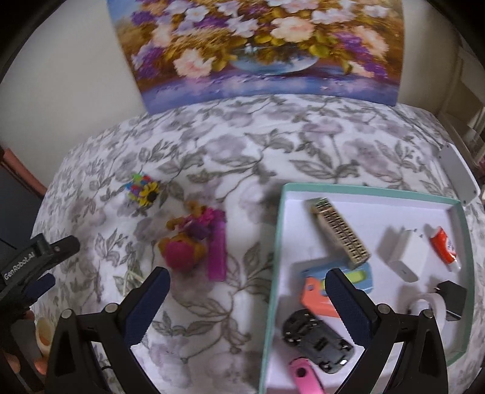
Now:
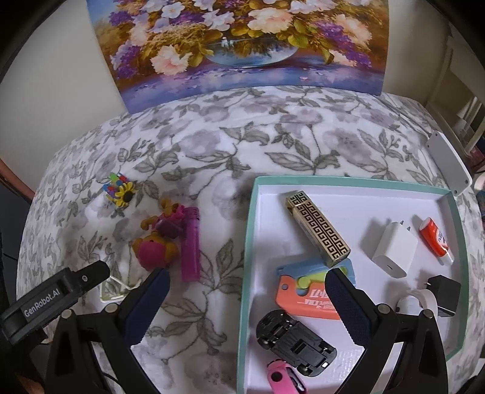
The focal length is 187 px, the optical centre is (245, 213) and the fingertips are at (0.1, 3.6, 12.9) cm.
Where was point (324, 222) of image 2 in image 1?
[347, 228]
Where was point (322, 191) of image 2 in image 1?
[344, 198]
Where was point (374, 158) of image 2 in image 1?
[390, 168]
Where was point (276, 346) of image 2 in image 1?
[300, 344]
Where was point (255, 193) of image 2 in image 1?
[283, 199]
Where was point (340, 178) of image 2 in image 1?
[360, 187]
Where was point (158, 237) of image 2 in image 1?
[186, 237]
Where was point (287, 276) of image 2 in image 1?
[312, 278]
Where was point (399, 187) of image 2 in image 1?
[412, 197]
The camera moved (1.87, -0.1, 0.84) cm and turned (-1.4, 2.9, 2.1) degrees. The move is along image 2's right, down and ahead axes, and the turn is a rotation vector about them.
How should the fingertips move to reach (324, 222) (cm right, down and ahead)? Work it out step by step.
In image 1: (347, 228)
Lens distortion: too large to triangulate
Estimated depth ≈ 15.2 cm
Right of the camera ≈ 6.9 cm
Down from the camera ≈ 0.8 cm
From the fingertips = (right, down, depth) − fingertips = (6.9, 0.8, 15.2) − (0.1, 3.6, 12.9) = (6.8, -2.8, 2.3) cm
Is that point where the fingertips would close? no
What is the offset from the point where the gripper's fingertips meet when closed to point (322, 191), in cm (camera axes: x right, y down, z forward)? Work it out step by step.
In image 1: (344, 198)
Lens distortion: too large to triangulate
Estimated depth ≈ 18.5 cm
Right of the camera ≈ 8.1 cm
Down from the camera ≈ -2.4 cm
From the fingertips = (right, down, depth) − fingertips = (8.1, -2.4, 18.5) − (0.1, 3.6, 12.9) = (8.0, -6.0, 5.6) cm
Is that point where the fingertips would close? no
